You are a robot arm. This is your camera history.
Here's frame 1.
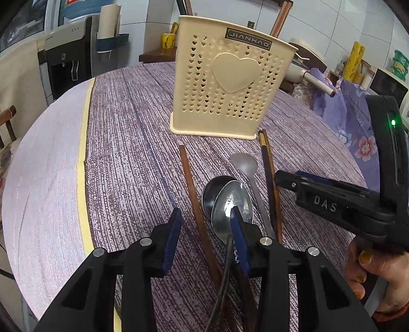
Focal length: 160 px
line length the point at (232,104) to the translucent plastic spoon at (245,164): 77 millimetres.
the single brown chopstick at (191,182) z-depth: 166 millimetres.
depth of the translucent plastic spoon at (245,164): 202 millimetres.
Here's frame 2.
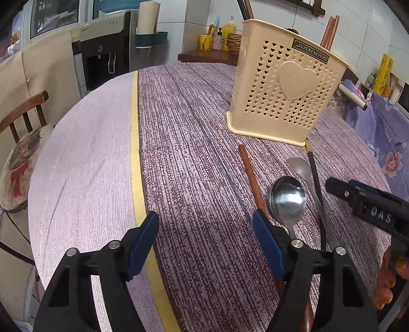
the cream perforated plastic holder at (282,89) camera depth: 163 millimetres.
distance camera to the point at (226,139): 207 millimetres.
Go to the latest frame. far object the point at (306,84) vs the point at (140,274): The point at (306,84).
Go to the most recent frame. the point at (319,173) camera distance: 191 millimetres.
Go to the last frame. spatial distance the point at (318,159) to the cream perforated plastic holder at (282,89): 129 millimetres.
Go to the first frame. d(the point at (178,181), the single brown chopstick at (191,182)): 13 millimetres.
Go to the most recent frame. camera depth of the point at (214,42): 816 millimetres.
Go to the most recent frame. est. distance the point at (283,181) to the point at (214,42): 1051 millimetres.
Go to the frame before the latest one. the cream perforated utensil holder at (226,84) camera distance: 169 millimetres.
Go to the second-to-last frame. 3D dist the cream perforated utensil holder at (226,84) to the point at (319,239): 213 millimetres.
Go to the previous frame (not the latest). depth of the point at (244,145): 228 millimetres.
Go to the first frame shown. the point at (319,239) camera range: 141 millimetres.
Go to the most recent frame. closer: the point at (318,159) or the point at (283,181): The point at (283,181).
